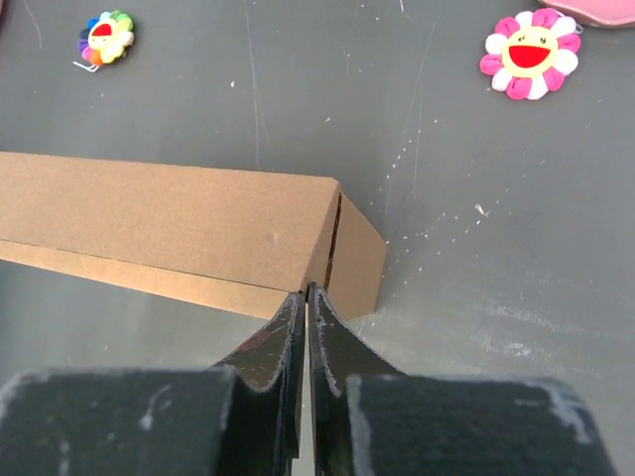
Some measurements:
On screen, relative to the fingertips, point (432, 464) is lower.
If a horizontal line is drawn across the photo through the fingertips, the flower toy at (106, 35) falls above it.
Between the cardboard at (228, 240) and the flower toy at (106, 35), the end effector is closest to the cardboard.
